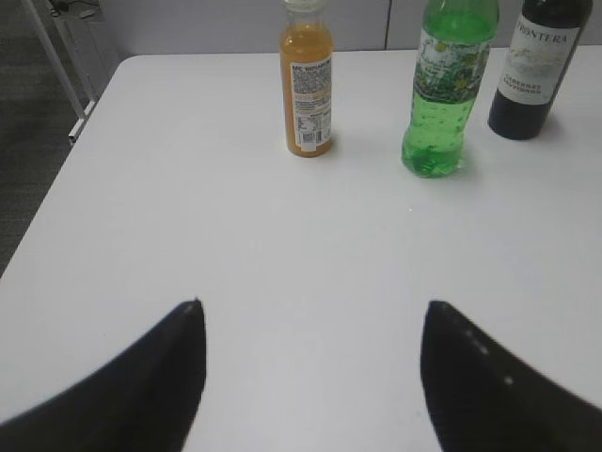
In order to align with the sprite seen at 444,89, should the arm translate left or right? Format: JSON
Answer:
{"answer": "right"}
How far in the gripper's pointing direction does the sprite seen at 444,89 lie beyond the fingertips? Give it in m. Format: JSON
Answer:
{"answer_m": 0.321}
